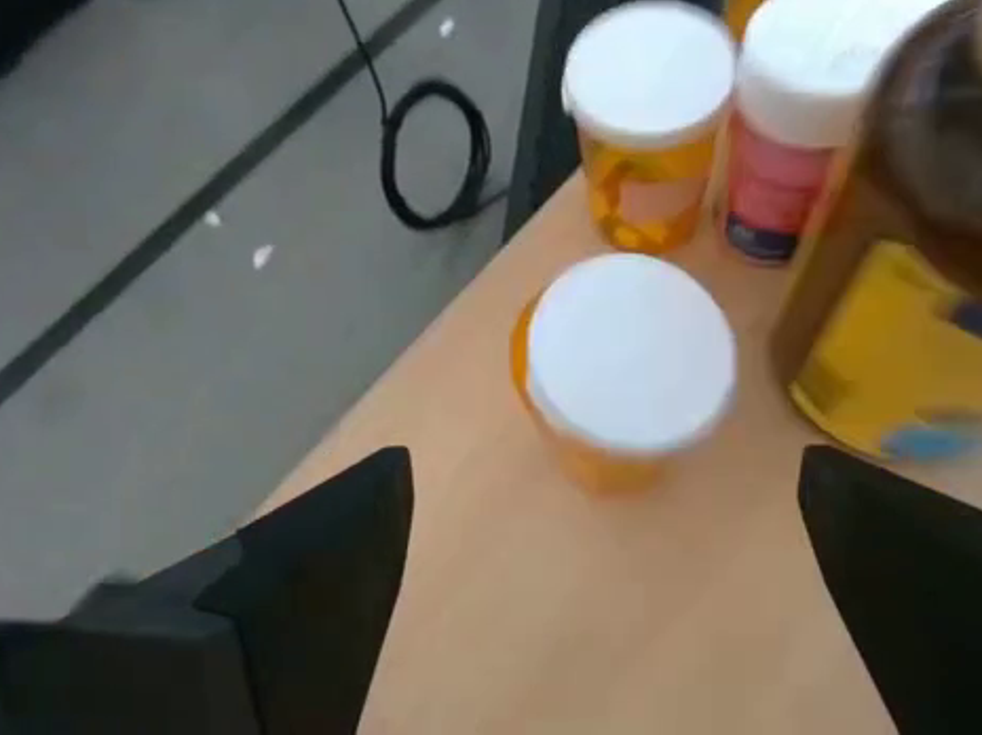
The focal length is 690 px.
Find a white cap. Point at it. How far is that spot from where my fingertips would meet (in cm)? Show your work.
Where the fingertips would meet: at (611, 481), depth ≈ 11.0 cm
White cap: at (611, 387), depth ≈ 14.2 cm
Ahead = object depth - fingertip depth = 14.2 - 11.0 = 3.2 cm
Right of the fingertips ≈ 0.3 cm
Down from the fingertips ≈ -1.4 cm
Straight-line distance = sqrt(ahead^2 + right^2 + down^2) = sqrt(3.2^2 + 0.3^2 + (-1.4)^2) = 3.5 cm
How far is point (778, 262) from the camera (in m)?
0.22
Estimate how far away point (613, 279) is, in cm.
15.1
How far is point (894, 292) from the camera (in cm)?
13.3
